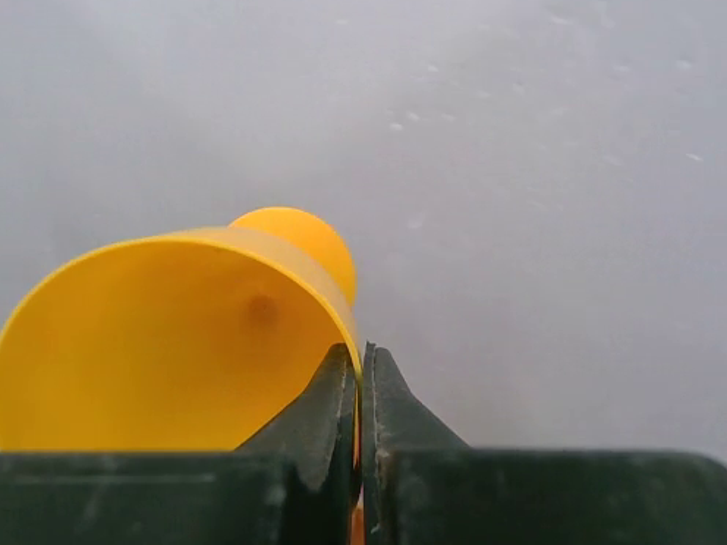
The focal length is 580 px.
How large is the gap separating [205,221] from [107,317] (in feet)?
1.210

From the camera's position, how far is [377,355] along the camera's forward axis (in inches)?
5.28

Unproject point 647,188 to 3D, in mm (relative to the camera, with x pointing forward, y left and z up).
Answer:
(420, -208, 62)

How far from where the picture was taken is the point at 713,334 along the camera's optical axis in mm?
465

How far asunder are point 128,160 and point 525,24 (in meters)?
0.335

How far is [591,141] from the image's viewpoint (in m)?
0.413

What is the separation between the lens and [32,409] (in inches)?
5.16

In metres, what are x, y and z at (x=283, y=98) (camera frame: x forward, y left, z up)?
(0.443, 0.061, 0.132)

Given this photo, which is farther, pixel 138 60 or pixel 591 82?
pixel 138 60

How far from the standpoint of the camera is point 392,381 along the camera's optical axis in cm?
11.4

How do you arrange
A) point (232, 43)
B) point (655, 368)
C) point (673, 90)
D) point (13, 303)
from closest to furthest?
point (673, 90) < point (232, 43) < point (655, 368) < point (13, 303)

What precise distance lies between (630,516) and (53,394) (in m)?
0.140

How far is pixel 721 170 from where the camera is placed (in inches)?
15.93

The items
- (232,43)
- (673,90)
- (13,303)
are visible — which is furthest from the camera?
(13,303)

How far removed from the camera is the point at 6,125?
0.500m

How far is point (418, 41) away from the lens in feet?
1.330

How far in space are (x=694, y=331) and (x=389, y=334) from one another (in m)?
0.256

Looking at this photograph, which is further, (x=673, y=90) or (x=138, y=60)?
(x=138, y=60)

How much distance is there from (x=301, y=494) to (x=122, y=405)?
128mm

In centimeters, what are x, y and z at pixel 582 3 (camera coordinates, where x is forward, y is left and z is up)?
(37.4, -14.2, 17.4)

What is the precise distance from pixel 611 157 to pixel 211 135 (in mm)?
308

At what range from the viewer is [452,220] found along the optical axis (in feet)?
1.517

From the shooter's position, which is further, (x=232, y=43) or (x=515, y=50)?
(x=232, y=43)
